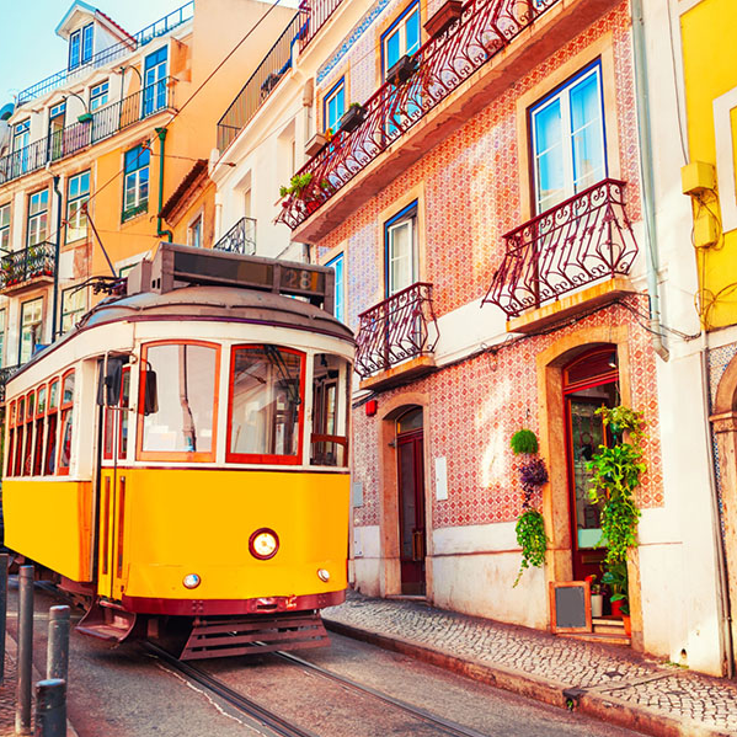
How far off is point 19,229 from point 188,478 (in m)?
27.2

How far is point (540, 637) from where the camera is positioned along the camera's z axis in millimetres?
9085

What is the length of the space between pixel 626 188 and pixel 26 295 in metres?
25.9

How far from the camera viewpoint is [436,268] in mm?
12313

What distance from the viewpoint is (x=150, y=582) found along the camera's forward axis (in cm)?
707

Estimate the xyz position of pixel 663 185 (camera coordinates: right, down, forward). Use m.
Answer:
(2.66, -1.65, 8.30)

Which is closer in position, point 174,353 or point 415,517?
point 174,353

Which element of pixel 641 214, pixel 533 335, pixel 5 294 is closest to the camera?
pixel 641 214

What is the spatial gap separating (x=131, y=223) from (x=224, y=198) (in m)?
6.58

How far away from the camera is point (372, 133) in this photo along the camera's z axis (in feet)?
44.0

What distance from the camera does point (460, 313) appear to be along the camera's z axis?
1160cm

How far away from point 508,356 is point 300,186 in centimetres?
642

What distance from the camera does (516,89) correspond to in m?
10.7

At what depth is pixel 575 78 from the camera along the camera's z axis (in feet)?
32.1

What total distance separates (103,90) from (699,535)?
27.4m

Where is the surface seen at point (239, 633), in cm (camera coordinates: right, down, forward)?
(-104, 212, 741)

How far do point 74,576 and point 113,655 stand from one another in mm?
816

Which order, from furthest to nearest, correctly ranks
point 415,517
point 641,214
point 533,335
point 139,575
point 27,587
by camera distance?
1. point 415,517
2. point 533,335
3. point 641,214
4. point 139,575
5. point 27,587

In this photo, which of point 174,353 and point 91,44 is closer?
point 174,353

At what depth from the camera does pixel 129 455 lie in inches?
292

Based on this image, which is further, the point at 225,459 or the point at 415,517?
the point at 415,517

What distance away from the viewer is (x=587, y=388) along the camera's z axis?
9707 millimetres

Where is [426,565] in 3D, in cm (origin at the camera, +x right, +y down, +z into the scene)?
(75, 256, 1199)
